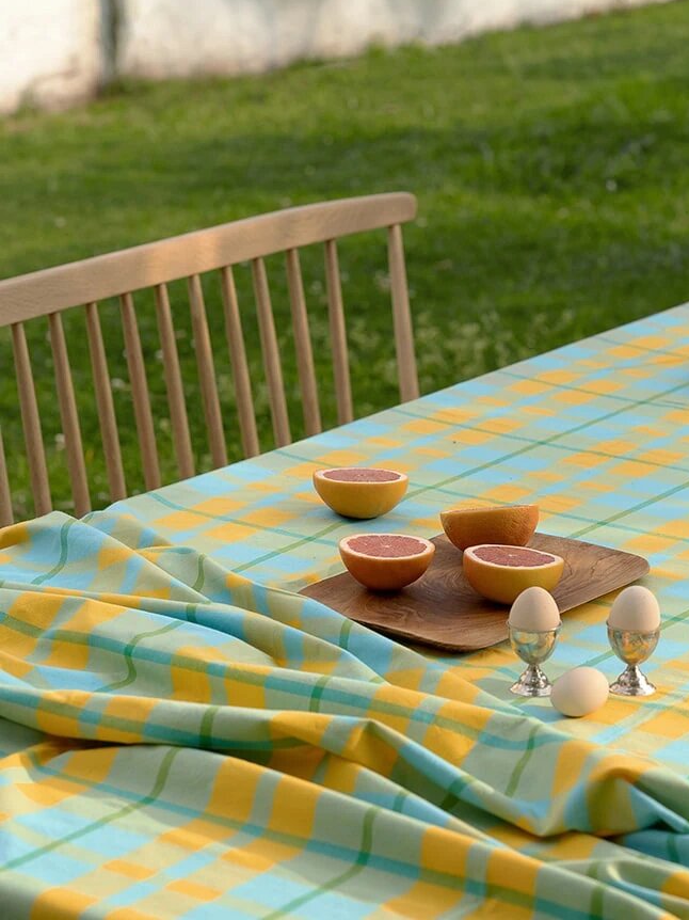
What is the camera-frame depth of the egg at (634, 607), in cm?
314.1
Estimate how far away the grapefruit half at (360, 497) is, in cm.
359.2
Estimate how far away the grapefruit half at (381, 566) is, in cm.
335.1
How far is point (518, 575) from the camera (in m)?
3.31
